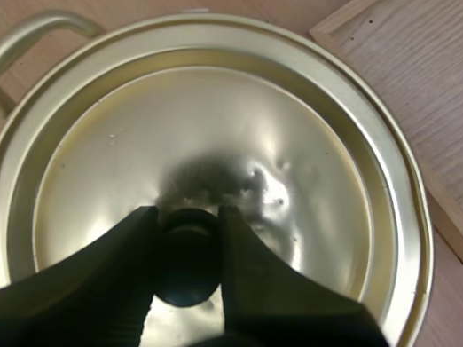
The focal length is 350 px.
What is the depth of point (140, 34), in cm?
13.5
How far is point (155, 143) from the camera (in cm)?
14.0
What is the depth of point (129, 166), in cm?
14.0
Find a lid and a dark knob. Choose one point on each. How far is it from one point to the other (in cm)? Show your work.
Lid: pixel (202, 134), depth ≈ 13.9 cm
Dark knob: pixel (187, 272), depth ≈ 10.9 cm
Difference across the image ≈ 4.3 cm
Depth difference = 13.9 − 10.9 = 3.0 cm
Straight-line distance = √(difference across the image² + depth difference²) = √(4.3² + 3.0²) = 5.2 cm
